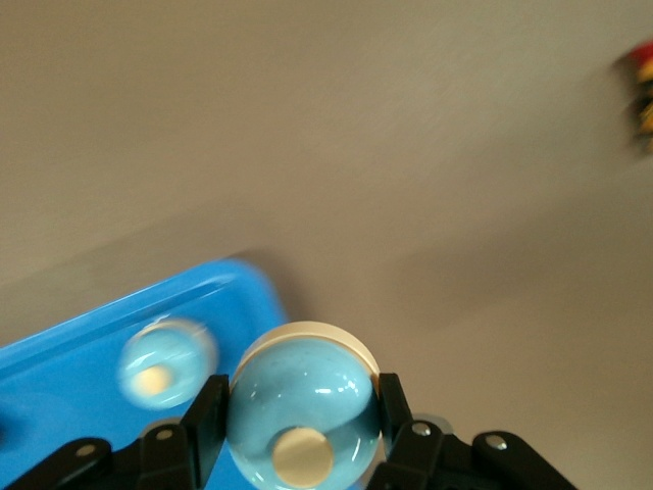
Operator: distance the bell at (304, 403) and point (409, 439)
(Unit: cm) Round it.
Robot: 4 cm
Operator: distance point (565, 207) and point (417, 230)
(Unit: cm) Round it.
Robot: 12 cm
Operator: distance point (259, 159) and point (267, 311)
(Unit: cm) Round it.
Robot: 11 cm
Operator: distance point (310, 276) and point (50, 311)
(Unit: cm) Round it.
Robot: 20 cm
Operator: What's the distance from my viewpoint to point (310, 276) in cm? Round it.
Robot: 31 cm
Operator: Let me know the depth of the bell at (304, 403). (Unit: cm) Round it.
Robot: 13 cm
Operator: What's the camera's distance to point (267, 311) in cm? Round it.
Robot: 28 cm
Operator: Compute the depth of point (50, 311) in camera coordinates. (Unit: cm) Round it.
Robot: 30 cm
